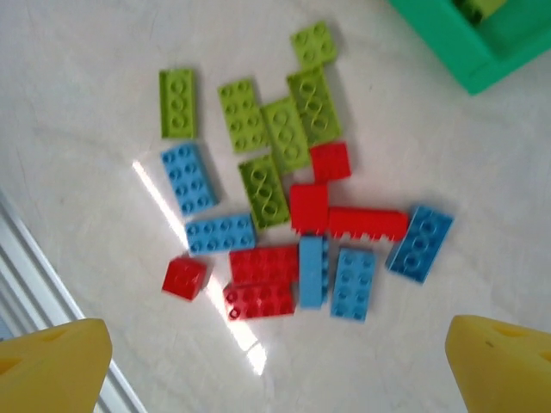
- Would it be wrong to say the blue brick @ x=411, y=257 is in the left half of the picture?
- yes
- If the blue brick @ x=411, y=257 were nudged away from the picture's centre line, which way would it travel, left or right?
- right
